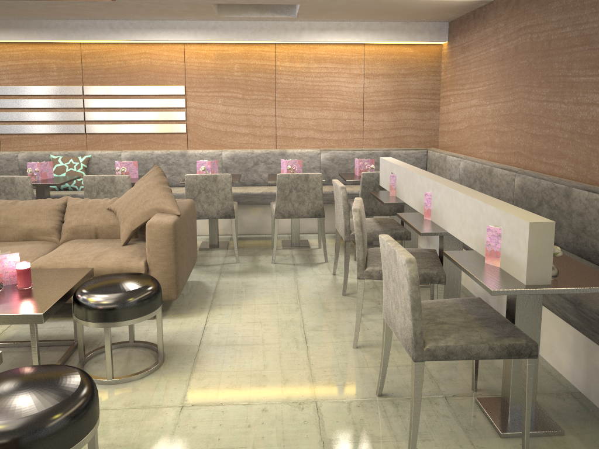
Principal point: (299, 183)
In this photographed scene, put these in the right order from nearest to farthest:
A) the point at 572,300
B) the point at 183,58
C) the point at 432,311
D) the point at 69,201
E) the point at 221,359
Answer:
the point at 432,311, the point at 572,300, the point at 221,359, the point at 69,201, the point at 183,58

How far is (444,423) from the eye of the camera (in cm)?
213

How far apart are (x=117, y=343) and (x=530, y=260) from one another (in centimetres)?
214

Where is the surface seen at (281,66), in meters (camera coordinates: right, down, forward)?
(-0.19, -1.26, 5.58)

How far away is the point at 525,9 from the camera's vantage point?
3.81 m

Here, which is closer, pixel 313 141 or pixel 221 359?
pixel 221 359

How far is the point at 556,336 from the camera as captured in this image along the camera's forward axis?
256cm

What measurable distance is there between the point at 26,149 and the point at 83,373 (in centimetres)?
455

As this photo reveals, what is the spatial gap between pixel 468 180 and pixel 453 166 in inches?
14.8

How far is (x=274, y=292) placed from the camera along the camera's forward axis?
3.66 meters

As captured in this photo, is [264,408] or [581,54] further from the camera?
[581,54]

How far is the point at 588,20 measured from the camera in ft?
10.0

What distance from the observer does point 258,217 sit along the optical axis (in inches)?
210

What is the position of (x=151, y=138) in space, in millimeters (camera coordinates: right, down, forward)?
(-1601, -494, 5607)

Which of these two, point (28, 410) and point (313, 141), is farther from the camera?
point (313, 141)

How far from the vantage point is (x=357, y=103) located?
18.6ft

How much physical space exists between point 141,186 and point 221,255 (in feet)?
4.45

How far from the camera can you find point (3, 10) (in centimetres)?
471

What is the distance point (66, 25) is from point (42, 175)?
5.26 ft

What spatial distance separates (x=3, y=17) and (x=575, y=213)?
5.24 meters

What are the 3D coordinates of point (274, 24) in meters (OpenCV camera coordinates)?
(-0.26, -1.64, 5.33)

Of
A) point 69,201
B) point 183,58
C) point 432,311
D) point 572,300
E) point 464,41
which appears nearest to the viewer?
point 432,311

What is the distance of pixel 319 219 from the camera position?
476 centimetres
